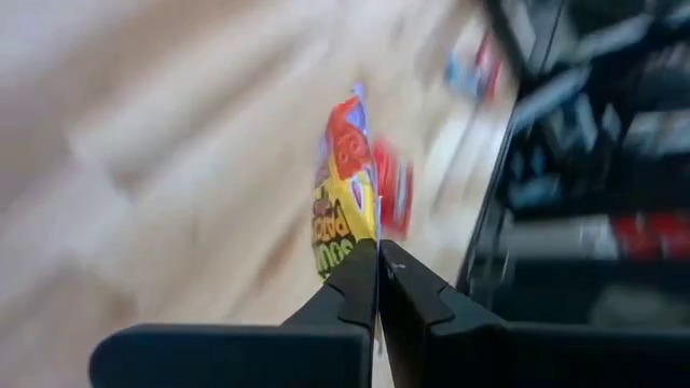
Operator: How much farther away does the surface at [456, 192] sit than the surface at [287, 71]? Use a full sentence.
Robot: The offset in depth of the surface at [456, 192] relative to the surface at [287, 71] is 0.170m.
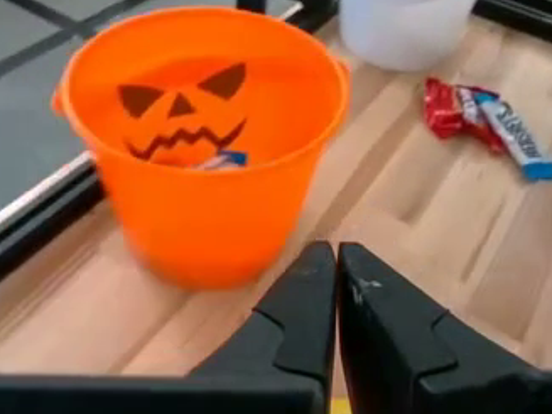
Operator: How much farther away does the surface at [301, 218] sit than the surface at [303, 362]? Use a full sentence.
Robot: The offset in depth of the surface at [301, 218] relative to the surface at [303, 362] is 0.315m.
